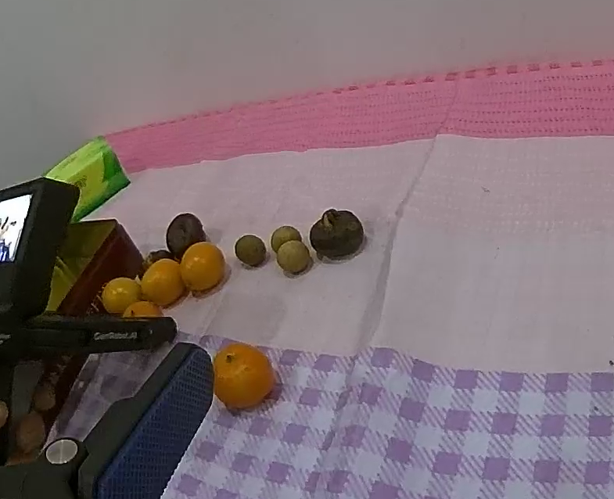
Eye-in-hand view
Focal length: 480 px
For the point at [487, 461] and the point at [131, 337], which is farther from the camera?
the point at [131, 337]
what depth is the point at [320, 181] at
Give it in mm.
459 mm
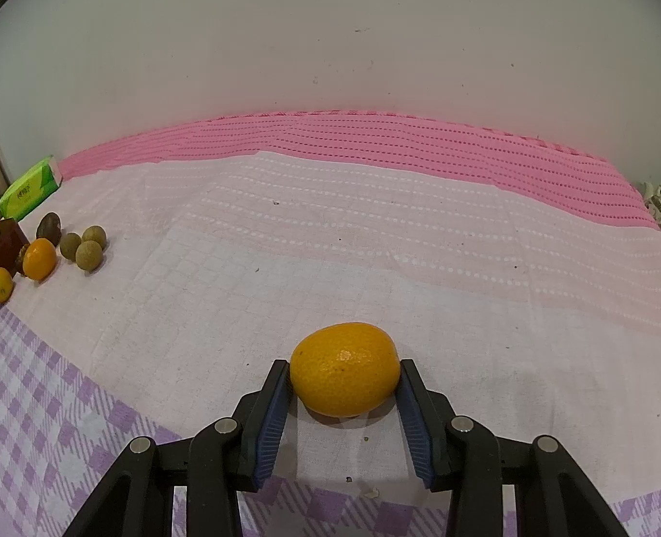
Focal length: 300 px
For the point at [183, 276] and the point at [184, 401], which is farther from the camera?
the point at [183, 276]
what depth is the point at [188, 387] at
Give it in mm.
118 mm
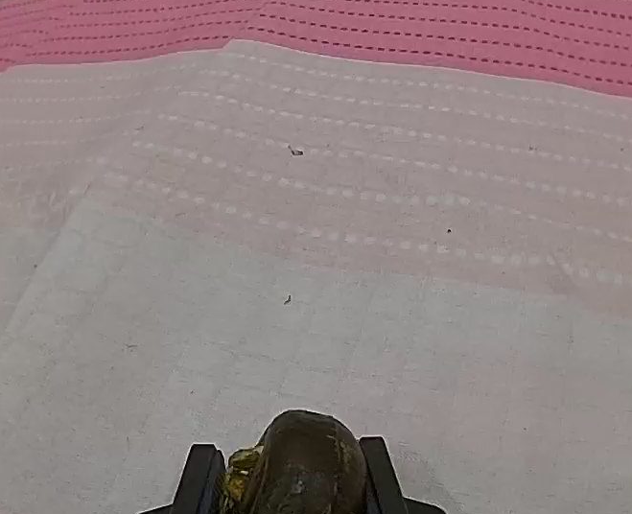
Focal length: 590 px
For the point at [105, 468] and the point at [387, 256], which is farther from the camera?
the point at [387, 256]
what depth is the point at [6, 168] at
Give it in mm.
223 mm
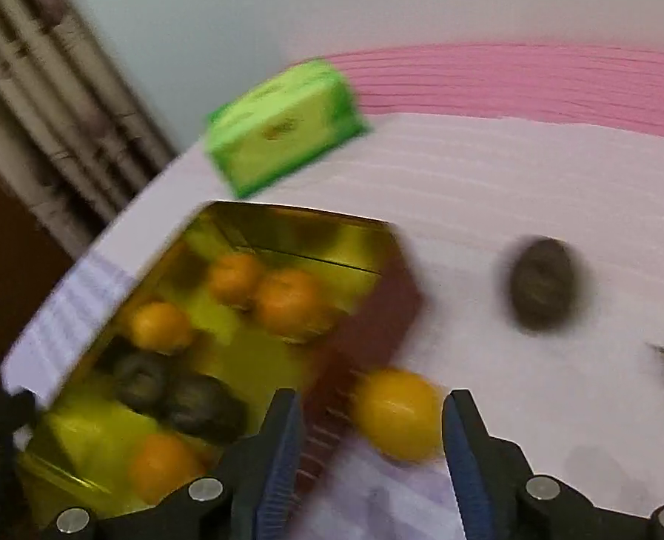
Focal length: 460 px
For the point at [581, 97] and the point at [377, 343], which is farther from the camera?
the point at [581, 97]
what depth is the point at [611, 437] at
Give it in mm.
146 mm
